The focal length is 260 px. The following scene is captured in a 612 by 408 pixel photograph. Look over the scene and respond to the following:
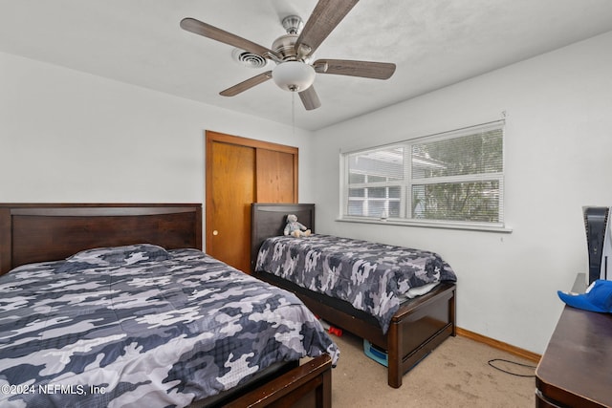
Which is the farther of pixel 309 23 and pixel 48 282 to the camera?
pixel 48 282

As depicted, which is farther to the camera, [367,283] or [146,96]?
[146,96]

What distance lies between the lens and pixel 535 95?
2.10 meters

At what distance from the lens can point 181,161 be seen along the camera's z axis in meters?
2.91

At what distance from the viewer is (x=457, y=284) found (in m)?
2.51

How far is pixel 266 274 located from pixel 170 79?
239cm

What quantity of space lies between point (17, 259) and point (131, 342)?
6.74ft

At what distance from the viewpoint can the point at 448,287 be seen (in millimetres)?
2404

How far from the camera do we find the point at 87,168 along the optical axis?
2377 millimetres

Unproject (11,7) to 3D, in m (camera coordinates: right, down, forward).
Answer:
(-1.80, -1.20, 1.57)

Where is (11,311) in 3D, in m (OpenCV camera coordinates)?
(-1.32, 0.49, 1.16)

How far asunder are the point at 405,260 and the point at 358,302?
577 mm

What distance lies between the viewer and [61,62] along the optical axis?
86.7 inches

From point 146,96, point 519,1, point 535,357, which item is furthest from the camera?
point 146,96

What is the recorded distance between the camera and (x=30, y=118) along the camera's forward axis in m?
2.14

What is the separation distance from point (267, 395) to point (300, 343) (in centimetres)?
26

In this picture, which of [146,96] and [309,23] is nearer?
[309,23]

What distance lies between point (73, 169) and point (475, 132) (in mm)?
3738

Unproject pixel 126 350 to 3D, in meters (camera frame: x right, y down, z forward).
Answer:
(-0.62, 0.50, 0.89)

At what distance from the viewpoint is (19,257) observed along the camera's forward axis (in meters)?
2.08

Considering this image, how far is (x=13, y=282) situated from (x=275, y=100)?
103 inches

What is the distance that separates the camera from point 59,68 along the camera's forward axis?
226 cm

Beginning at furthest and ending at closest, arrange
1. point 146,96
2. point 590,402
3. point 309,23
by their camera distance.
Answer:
point 146,96, point 309,23, point 590,402
